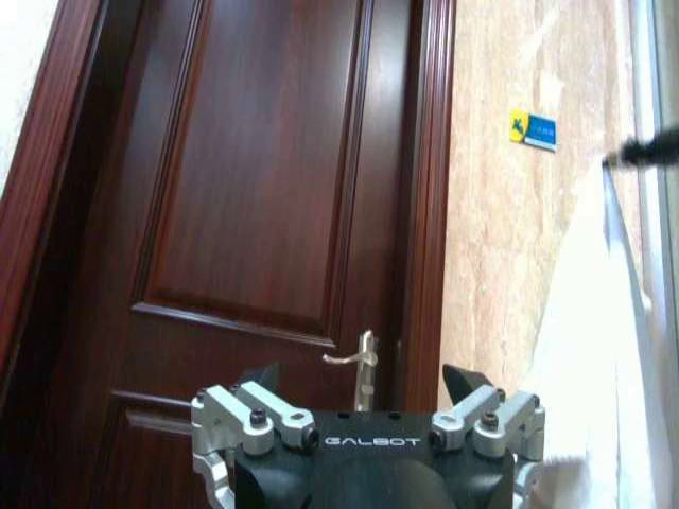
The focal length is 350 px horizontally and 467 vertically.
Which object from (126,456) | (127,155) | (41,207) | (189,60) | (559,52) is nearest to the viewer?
(41,207)

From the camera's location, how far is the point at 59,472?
0.644 meters

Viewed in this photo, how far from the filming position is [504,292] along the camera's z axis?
747 mm

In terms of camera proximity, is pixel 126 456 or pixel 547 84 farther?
pixel 547 84

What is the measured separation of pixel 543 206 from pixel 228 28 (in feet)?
2.704

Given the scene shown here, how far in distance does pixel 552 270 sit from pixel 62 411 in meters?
1.036

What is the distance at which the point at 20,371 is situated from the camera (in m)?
0.592

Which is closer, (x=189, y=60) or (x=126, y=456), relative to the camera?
(x=126, y=456)

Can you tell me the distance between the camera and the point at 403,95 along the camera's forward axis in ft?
2.927

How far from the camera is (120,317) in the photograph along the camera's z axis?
2.306 ft

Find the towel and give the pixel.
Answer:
(593, 350)

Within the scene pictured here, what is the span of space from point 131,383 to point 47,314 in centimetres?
17.5

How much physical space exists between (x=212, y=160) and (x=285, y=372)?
39.8 cm

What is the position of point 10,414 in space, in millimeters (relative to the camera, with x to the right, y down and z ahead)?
(-573, 194, 582)

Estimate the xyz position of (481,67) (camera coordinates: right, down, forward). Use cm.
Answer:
(32.5, -35.4, 83.3)

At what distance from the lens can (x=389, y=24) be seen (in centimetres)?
91.9

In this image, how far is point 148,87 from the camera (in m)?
0.787

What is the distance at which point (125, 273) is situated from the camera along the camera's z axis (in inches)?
28.27
